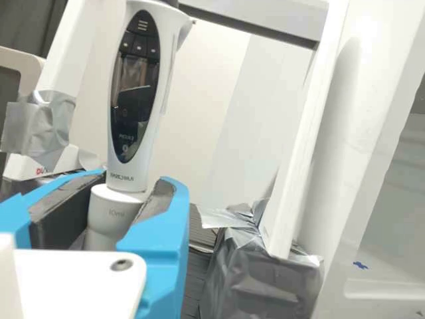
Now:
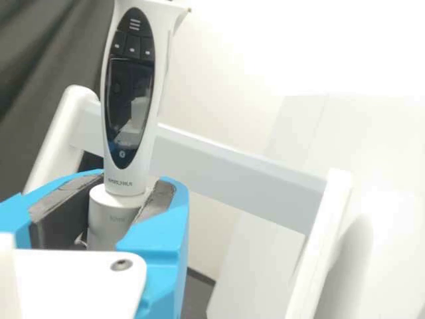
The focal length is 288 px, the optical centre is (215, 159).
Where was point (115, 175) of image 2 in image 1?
moved
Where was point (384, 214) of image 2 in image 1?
[370, 29]
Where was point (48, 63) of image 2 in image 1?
out of view
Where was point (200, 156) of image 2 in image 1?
out of view
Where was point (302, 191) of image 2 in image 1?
[313, 10]
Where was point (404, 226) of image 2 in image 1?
[385, 28]
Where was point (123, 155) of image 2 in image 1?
moved
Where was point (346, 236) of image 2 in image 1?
[338, 62]
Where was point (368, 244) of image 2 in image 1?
[357, 56]
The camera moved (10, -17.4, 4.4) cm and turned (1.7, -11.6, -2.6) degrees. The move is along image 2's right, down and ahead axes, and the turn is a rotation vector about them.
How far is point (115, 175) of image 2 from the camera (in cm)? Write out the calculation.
Same point in image 1: it moved, so can't triangulate
Depth: about 11.4 cm
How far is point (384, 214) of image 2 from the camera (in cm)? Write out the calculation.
Same point in image 1: (370, 29)
Lens distortion: small
With the camera's turn undone = (370, 29) rotated by (-1.7, 11.6, 2.6) degrees = (459, 30)
Shift in y = 30 - 214 = -184 px
Pixels from centre = 30 - 159 = -129 px
Depth = (focal length * move down - pixels from centre * move ahead) / shift = (288 * (-17.4) - (-129) * 4.4) / (-184) = (-5011.2 - (-567.6)) / (-184) = -4443.6 / (-184) = 24.2 cm
